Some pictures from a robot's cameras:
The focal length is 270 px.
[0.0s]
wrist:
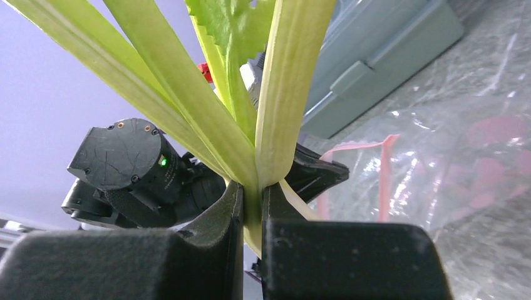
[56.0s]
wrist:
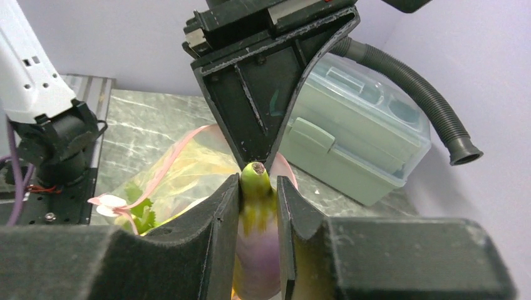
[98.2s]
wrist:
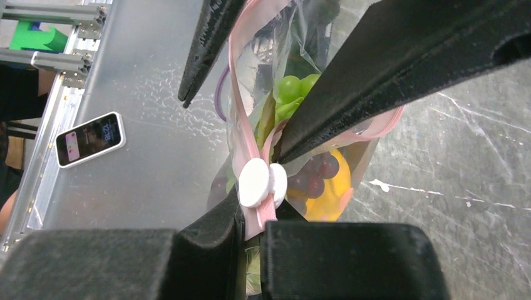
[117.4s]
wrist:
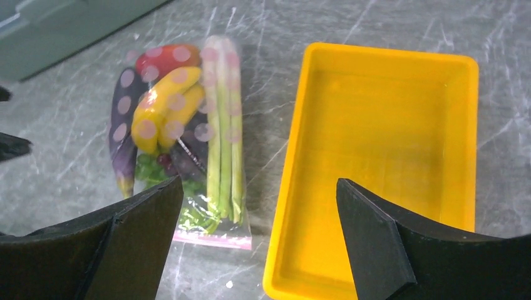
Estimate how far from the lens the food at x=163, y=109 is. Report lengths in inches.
14.6 inches.

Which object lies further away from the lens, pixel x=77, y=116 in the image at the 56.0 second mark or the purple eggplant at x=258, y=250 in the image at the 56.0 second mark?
Pixel x=77, y=116 in the image at the 56.0 second mark.

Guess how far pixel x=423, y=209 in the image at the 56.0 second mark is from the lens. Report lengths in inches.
26.5 inches.

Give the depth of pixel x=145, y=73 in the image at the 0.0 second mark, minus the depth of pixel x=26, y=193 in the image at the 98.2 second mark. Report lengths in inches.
-18.2 inches.

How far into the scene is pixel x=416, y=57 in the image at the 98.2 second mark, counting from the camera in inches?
2.6 inches.

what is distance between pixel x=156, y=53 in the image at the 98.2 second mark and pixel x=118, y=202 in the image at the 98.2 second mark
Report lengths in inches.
12.4 inches.

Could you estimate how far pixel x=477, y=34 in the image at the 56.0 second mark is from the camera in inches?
22.4 inches.

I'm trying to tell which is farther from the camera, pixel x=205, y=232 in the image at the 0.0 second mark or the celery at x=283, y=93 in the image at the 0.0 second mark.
The celery at x=283, y=93 in the image at the 0.0 second mark.

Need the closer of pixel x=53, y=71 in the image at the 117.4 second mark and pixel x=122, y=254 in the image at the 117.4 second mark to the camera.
Pixel x=122, y=254 in the image at the 117.4 second mark.

